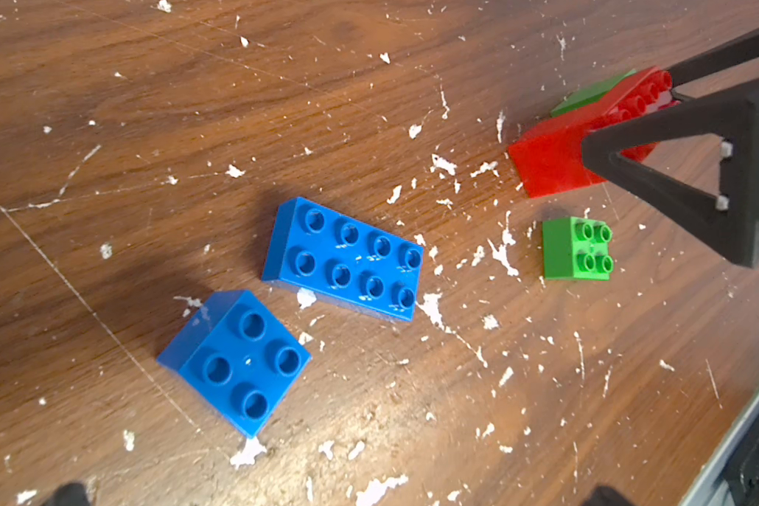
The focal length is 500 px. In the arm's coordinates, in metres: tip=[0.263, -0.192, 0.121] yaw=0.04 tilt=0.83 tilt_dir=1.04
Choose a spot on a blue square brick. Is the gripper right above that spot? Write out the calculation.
Blue square brick: pixel (234, 352)
Spot straight below the gripper: (222, 414)
Offset right in the image: about 0.003 m
Offset up in the image: about 0.017 m
Image right, in the arm's axes = (cos(yaw), sin(yaw)) = (cos(0.04), sin(0.04)) = (0.999, 0.040)
Image up, in the arm's axes = (-sin(yaw), cos(yaw)) = (-0.040, 0.999)
Move = offset right * image right + offset up * image up = 0.003 * (0.999, 0.040) + 0.017 * (-0.040, 0.999) = (0.002, 0.017) m
Goal = tip + move = (0.263, -0.192) + (0.002, 0.017) = (0.265, -0.175) m
Distance to move = sqrt(0.002^2 + 0.017^2) = 0.017 m
Lined up (within 0.02 m)? 0.017 < 0.02, so yes
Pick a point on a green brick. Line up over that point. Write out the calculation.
Green brick: pixel (573, 239)
Spot straight below the gripper: (222, 414)
Offset right in the image: about 0.202 m
Offset up in the image: about 0.062 m
Image right, in the arm's axes = (cos(yaw), sin(yaw)) = (cos(0.04), sin(0.04)) = (0.999, 0.040)
Image up, in the arm's axes = (-sin(yaw), cos(yaw)) = (-0.040, 0.999)
Move = offset right * image right + offset up * image up = 0.202 * (0.999, 0.040) + 0.062 * (-0.040, 0.999) = (0.199, 0.070) m
Goal = tip + move = (0.263, -0.192) + (0.199, 0.070) = (0.462, -0.122) m
Distance to move = sqrt(0.199^2 + 0.070^2) = 0.211 m
Already lined up (within 0.02 m)? 0.211 >= 0.02, so no
